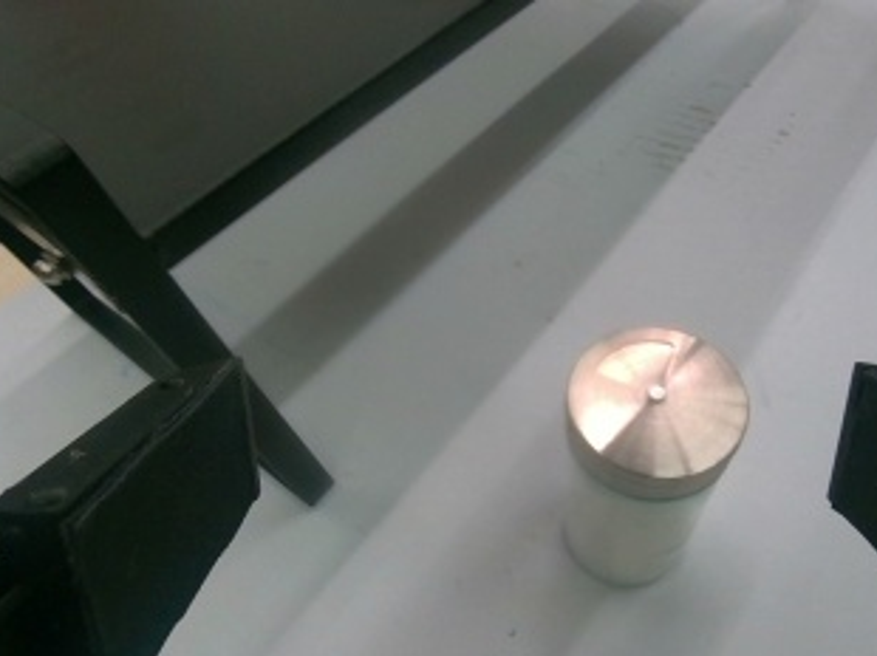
Question: How wide should I open the fingers to get around the cylinder seen at (660, 397)?
[A] 2.0 cm
[B] 3.3 cm
Answer: B

